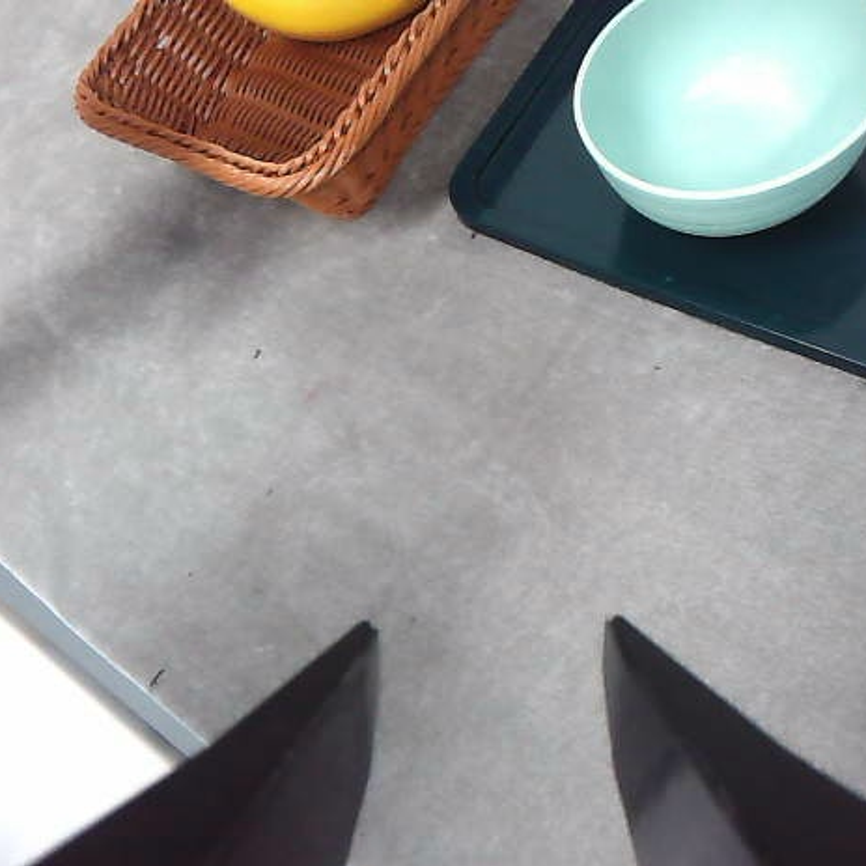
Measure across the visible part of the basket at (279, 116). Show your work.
Actual span ≈ 18.4 cm
Edge pixels: (79, 109), (435, 109)
Span in the image = 435 - 79 = 356 px
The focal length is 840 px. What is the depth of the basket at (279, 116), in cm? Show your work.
Distance = focal length · actual span / span in the image = 840 · 18.4 / 356 = 43.4 cm
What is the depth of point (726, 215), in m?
0.315
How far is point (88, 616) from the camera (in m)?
0.384
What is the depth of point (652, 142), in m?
0.373
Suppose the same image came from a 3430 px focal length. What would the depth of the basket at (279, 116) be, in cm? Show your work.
Distance = focal length · actual span / span in the image = 3430 · 18.4 / 356 = 177.3 cm
